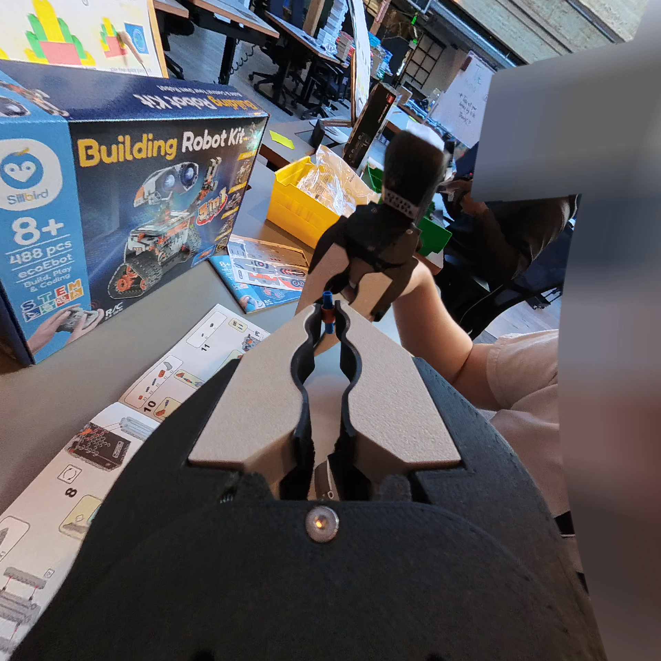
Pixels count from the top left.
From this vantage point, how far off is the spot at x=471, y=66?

That's 2.872 m.

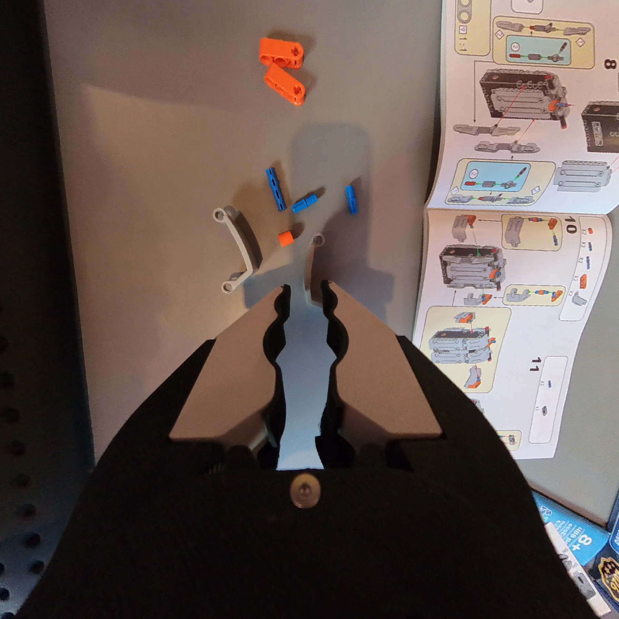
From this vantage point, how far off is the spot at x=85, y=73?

That's 0.139 m.

